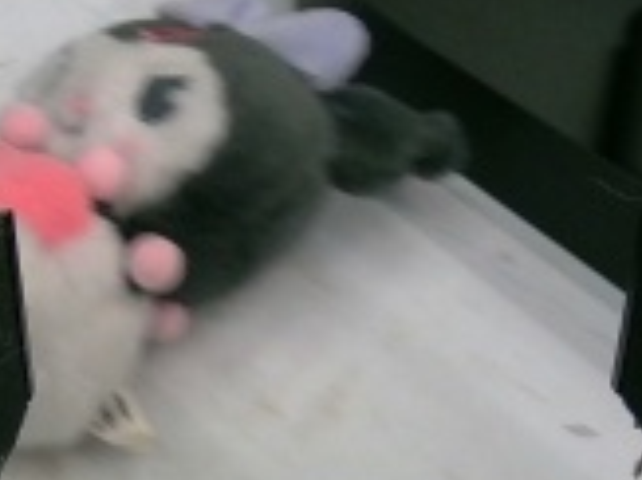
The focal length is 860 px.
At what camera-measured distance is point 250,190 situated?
0.531 feet

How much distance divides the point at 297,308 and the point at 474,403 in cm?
4.4

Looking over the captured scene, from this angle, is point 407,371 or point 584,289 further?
point 584,289

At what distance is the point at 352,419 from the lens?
17.8 cm

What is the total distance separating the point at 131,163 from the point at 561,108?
5.77 inches

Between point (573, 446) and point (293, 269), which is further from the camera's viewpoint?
point (293, 269)

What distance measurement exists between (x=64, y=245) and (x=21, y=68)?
11.9 centimetres

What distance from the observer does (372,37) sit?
0.23 meters

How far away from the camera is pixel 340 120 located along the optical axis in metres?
0.18

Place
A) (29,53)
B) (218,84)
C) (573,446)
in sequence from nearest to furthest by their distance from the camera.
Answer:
(218,84), (573,446), (29,53)

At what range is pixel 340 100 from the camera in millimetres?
185

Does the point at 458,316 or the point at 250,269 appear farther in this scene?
the point at 458,316

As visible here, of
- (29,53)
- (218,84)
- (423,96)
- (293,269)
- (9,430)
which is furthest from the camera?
(29,53)

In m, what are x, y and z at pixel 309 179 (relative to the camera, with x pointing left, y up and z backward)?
(0.003, 0.012, -0.172)

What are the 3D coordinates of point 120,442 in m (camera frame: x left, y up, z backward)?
(0.039, -0.040, -0.162)

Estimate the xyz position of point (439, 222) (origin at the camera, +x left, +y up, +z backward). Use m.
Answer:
(-0.029, 0.004, -0.220)

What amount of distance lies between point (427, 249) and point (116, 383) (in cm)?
9.0

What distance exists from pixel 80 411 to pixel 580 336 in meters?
0.12

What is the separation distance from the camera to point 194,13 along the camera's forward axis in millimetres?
193

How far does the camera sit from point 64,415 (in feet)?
0.48

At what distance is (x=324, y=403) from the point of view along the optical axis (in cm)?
18.0

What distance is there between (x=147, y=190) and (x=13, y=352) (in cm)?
6.2

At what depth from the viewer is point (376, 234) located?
0.705ft
